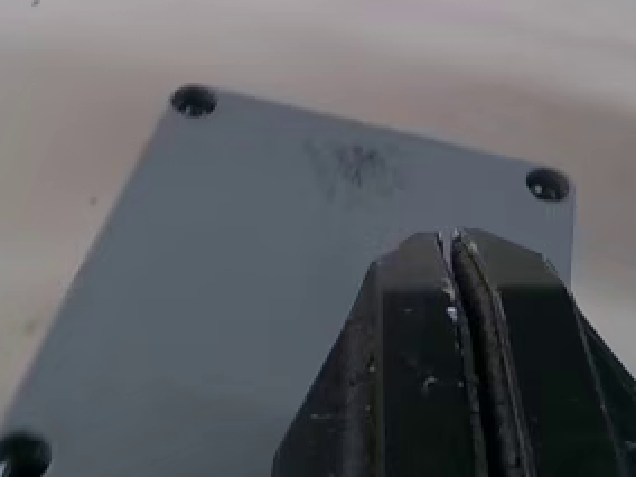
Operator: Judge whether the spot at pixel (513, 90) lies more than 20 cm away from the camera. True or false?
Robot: True
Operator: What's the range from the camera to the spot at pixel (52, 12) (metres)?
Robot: 0.245 m
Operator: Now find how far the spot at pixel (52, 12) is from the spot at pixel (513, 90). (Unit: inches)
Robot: 5.1 in
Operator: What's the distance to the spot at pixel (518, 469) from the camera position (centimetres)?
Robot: 6.2 cm
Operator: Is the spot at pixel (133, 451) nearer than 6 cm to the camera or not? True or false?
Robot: False
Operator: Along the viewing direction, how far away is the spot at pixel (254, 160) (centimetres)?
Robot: 14.6 cm
